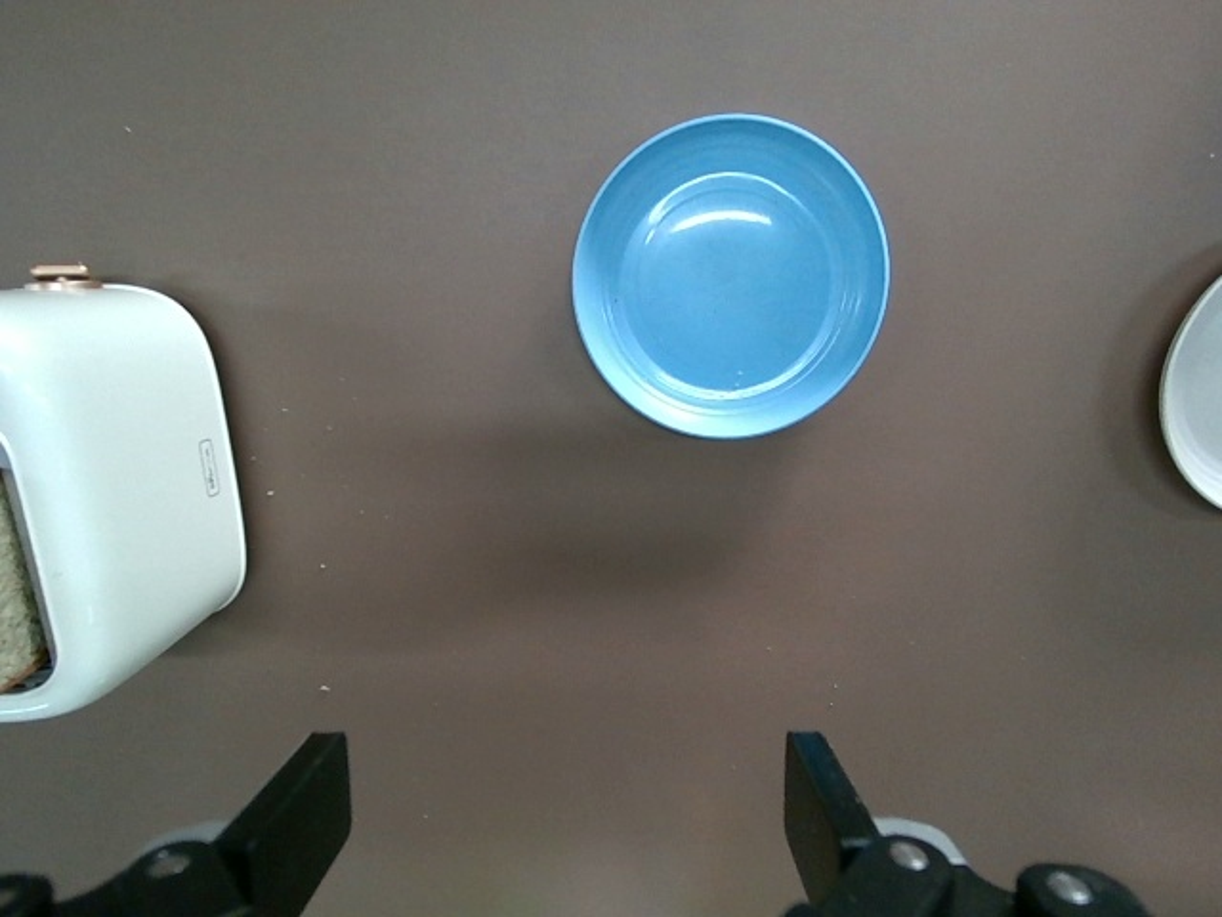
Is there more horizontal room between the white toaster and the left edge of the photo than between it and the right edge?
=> No.
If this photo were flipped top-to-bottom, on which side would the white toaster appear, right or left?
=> Left.
